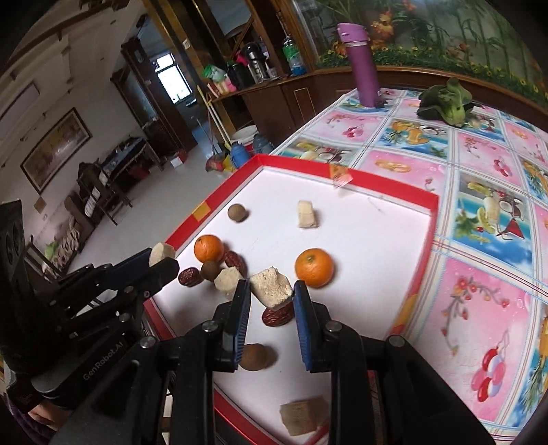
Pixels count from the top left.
### depth of the spot at pixel (x=418, y=301)
Answer in a sentence.
In camera coordinates, the spot at pixel (x=418, y=301) has a depth of 136 mm.

### Work out whether the broken beige chunk at (x=271, y=287) or the red date at (x=277, y=317) is the more distant one. Answer in a sentence.
Ranking the broken beige chunk at (x=271, y=287) and the red date at (x=277, y=317) by depth, the farther comes out as the red date.

### From this vantage point, how far off is the spot at pixel (x=110, y=166)? Answer in a sentence.
As far as I can tell, the spot at pixel (x=110, y=166) is 2585 mm from the camera.

### What's the distance to the spot at pixel (x=203, y=78) from the camera position? Tell me briefly.
The spot at pixel (x=203, y=78) sits 1513 mm from the camera.

### What distance is there between the broken beige chunk at (x=271, y=287) and the red date at (x=277, y=317)? Answer in a sentence.
The broken beige chunk at (x=271, y=287) and the red date at (x=277, y=317) sit about 51 mm from each other.

### What's the distance to the spot at pixel (x=240, y=114) from the camera position? Answer in a sentence.
As far as I can tell, the spot at pixel (x=240, y=114) is 1916 mm from the camera.

### Between the spot at pixel (x=232, y=202) and the spot at pixel (x=120, y=172), how much farther out is the latter? Answer in a sentence.
From the camera, the spot at pixel (x=120, y=172) is more distant than the spot at pixel (x=232, y=202) by 2357 mm.

